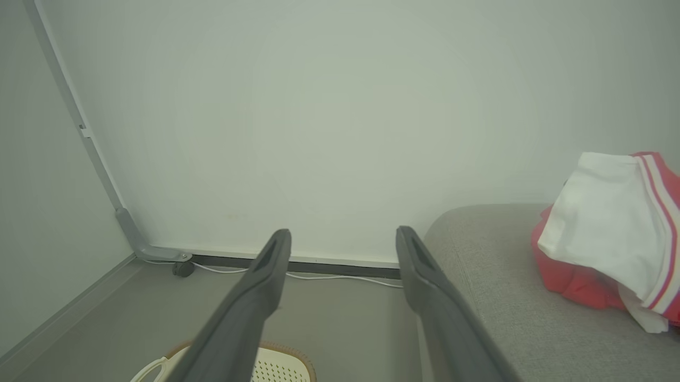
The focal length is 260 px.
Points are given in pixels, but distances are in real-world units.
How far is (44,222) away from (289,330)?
27.18 inches

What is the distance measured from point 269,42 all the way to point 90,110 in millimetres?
579

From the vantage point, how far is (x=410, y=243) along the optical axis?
98mm

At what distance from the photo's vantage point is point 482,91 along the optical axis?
54.8 cm

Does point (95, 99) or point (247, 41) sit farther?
point (95, 99)

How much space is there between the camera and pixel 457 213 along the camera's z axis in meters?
0.517

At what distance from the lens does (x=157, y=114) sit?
2.294ft

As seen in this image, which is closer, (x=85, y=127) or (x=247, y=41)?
(x=247, y=41)

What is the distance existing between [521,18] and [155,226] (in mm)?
1149

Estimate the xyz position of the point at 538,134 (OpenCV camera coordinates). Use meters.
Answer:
(0.438, -0.173, 0.569)

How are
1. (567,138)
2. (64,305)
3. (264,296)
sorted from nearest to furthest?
1. (264,296)
2. (567,138)
3. (64,305)

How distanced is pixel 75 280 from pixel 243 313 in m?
0.992

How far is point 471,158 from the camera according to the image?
24.45 inches

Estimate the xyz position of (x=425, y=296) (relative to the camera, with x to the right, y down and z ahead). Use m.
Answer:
(0.026, 0.026, 0.080)

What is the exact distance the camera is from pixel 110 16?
595 mm

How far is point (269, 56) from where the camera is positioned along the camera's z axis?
588mm

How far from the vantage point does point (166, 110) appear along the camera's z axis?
0.689m

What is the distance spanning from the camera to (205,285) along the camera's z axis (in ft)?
2.804

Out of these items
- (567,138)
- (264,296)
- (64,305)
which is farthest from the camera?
(64,305)

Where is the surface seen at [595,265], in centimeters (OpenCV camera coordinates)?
(22.6, 4.6, 22.4)

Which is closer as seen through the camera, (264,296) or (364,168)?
(264,296)

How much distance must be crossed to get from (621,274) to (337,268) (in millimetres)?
700

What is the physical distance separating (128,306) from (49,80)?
65.5cm
